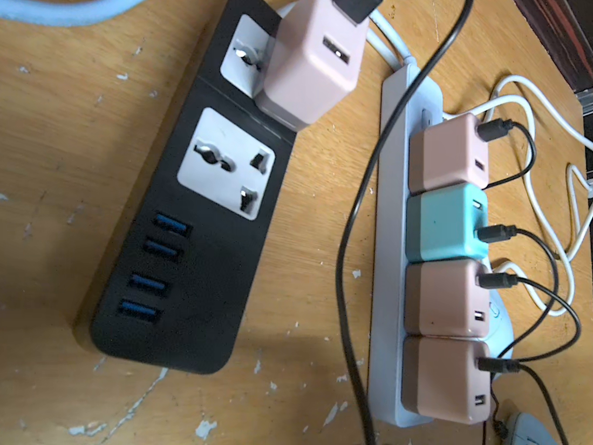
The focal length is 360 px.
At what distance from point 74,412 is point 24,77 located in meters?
0.116

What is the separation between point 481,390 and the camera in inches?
6.83

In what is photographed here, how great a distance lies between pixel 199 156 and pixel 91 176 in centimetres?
4.4

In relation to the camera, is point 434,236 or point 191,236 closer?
point 191,236

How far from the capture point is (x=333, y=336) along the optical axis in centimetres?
21.6

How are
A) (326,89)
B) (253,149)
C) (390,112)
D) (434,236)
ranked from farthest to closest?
(390,112) > (434,236) > (253,149) > (326,89)

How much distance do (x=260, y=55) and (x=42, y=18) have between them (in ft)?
0.253

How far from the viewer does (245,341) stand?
0.609ft

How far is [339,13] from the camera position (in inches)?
5.72

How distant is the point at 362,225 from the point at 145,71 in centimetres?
14.2

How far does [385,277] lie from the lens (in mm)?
230

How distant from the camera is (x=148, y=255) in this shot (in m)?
0.139

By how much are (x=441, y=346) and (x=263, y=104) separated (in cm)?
14.8

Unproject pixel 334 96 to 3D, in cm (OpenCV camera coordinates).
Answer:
(1.7, -4.6, 14.8)

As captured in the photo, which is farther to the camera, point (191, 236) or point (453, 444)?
point (453, 444)

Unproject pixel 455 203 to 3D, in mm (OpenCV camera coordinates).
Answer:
(93, -10, 200)

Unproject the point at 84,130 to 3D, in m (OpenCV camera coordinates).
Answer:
(-0.081, -0.033, 0.165)

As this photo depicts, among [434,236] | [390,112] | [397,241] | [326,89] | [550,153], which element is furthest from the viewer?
[550,153]

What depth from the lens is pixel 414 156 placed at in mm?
235

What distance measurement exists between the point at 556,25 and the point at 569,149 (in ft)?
0.582

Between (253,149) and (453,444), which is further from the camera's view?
(453,444)

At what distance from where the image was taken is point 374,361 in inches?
8.63

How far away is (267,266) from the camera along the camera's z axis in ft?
0.654
